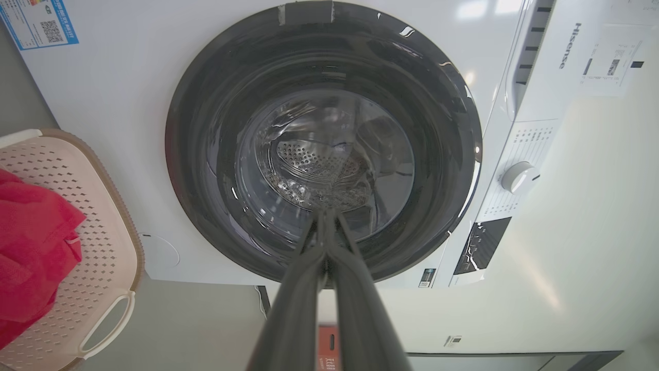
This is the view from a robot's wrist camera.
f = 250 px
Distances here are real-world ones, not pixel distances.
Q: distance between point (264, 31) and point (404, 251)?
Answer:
distance from point (264, 31) to point (404, 251) is roughly 39.6 centimetres
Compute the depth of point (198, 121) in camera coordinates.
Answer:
Measured from the camera, point (198, 121) is 33.4 centimetres away.
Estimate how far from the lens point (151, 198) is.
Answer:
From where the picture was taken, point (151, 198) is about 42.8 centimetres away.
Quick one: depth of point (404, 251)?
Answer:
The picture puts point (404, 251) at a depth of 44.5 centimetres.
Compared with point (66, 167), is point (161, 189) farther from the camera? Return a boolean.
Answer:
True
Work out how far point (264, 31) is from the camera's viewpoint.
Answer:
The z-distance from the camera to point (264, 31) is 27.4 centimetres.
